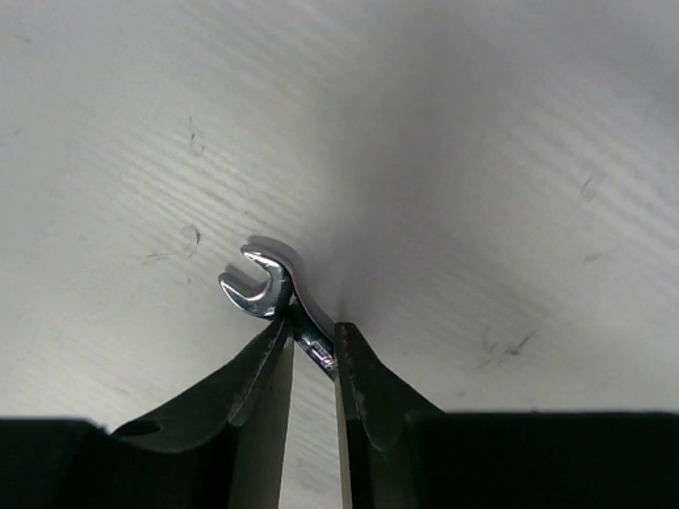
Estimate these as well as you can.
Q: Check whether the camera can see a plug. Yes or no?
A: no
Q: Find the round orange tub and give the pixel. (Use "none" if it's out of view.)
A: none
